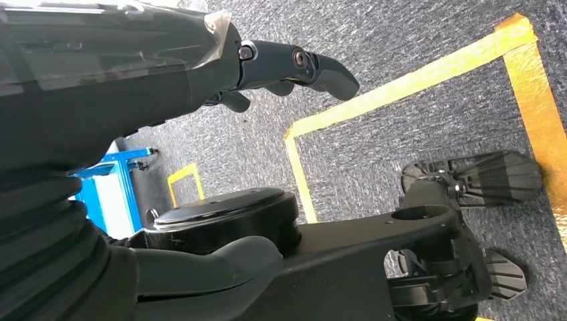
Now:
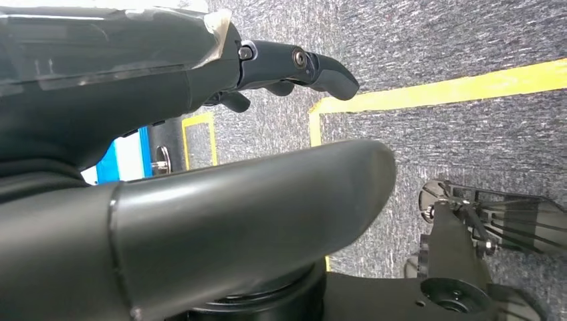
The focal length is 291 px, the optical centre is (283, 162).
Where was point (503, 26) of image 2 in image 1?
[425, 26]
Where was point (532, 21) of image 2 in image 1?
[445, 18]
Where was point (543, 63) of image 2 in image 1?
[463, 48]
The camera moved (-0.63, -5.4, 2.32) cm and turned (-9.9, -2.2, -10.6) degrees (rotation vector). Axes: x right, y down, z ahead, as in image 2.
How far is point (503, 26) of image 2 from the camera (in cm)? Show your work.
In image 1: (425, 26)
Lens distortion: small
With the camera's turn undone = (425, 26) rotated by (9.9, 2.2, 10.6) degrees = (484, -11)
Parallax in y = -11 - 26 = -37 px
Pixels from centre = -11 - 162 = -173 px
Depth = (focal length * move down - pixels from centre * move ahead) / parallax = (291 * (-5.4) - (-173) * 2.32) / (-37) = (-1571.4 - (-401.36)) / (-37) = -1170.04 / (-37) = 31.6 cm
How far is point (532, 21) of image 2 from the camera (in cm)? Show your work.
In image 1: (445, 18)
Lens distortion: small
With the camera's turn undone = (445, 18) rotated by (9.9, 2.2, 10.6) degrees = (510, -16)
Parallax in y = -16 - 21 = -37 px
Pixels from centre = -16 - 162 = -178 px
Depth = (focal length * move down - pixels from centre * move ahead) / parallax = (291 * (-5.4) - (-178) * 2.32) / (-37) = (-1571.4 - (-412.96)) / (-37) = -1158.44 / (-37) = 31.3 cm
